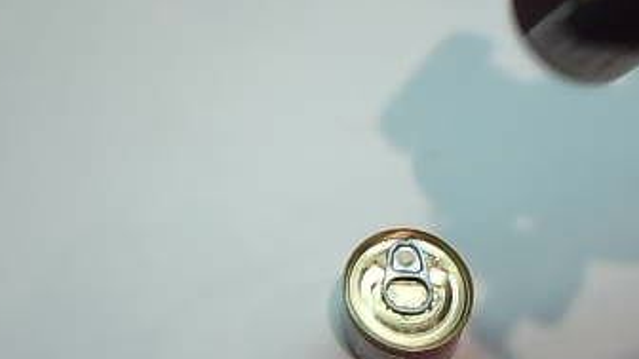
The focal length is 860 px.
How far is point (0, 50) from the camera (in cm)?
49.2
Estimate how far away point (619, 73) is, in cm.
29.5
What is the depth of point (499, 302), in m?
0.394
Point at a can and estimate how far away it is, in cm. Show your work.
Location: (407, 283)
Opposite edges: (343, 303), (474, 303)
Size in pixels = 474 − 343 = 131 px
True size ≈ 5.3 cm
Depth = focal length × true size / size in pixels = 860 × 5.3 / 131 = 34.8 cm
